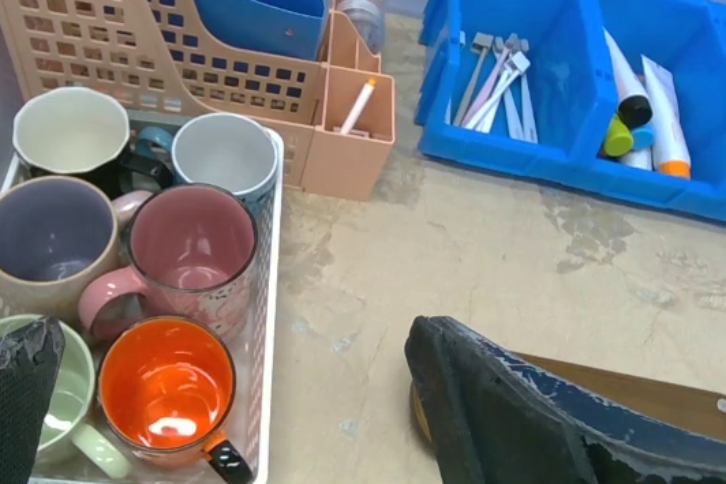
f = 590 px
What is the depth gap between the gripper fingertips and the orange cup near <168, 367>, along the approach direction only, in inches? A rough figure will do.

5 inches

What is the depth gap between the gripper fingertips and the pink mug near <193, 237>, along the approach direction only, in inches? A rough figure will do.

8 inches

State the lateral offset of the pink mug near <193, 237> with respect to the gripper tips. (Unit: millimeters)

58 millimeters left

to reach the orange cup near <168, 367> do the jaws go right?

no

